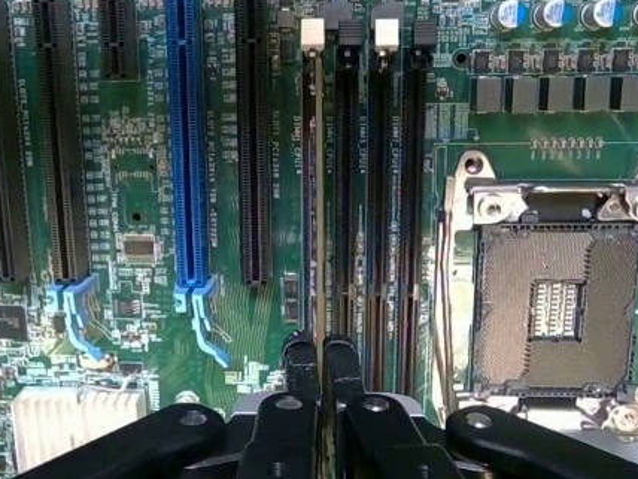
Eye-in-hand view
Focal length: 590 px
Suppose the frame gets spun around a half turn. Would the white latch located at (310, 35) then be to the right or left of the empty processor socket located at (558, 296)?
right
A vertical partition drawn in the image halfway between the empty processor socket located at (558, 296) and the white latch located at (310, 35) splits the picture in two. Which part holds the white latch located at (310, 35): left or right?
left
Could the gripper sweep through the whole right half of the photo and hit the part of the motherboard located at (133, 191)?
no
